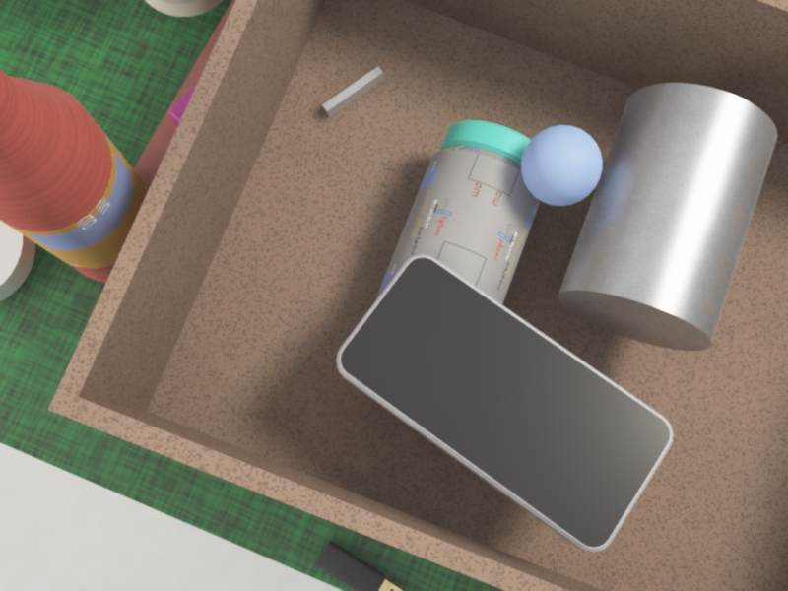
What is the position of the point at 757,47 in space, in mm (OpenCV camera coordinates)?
(184, -125, 443)

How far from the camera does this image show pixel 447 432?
40.5 centimetres

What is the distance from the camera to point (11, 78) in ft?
1.090

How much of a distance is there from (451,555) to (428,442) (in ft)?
0.414

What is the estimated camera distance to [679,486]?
48.2 centimetres

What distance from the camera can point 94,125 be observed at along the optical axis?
370 millimetres

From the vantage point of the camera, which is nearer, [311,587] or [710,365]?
[710,365]

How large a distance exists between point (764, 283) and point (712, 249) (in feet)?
0.395

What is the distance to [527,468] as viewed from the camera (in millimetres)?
402

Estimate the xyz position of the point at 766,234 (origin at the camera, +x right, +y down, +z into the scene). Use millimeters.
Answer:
(218, -35, 510)

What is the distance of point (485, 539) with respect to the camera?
47.4 cm

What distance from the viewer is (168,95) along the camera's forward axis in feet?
1.696

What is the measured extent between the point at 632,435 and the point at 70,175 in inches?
10.77

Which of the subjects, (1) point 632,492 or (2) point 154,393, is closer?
(1) point 632,492

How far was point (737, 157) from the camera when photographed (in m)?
0.413

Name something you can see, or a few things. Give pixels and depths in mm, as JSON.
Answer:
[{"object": "mug", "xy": [670, 216], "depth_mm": 405}, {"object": "phone", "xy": [506, 402], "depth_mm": 410}]

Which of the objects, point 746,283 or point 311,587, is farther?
point 311,587

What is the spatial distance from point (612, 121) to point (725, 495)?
224 mm
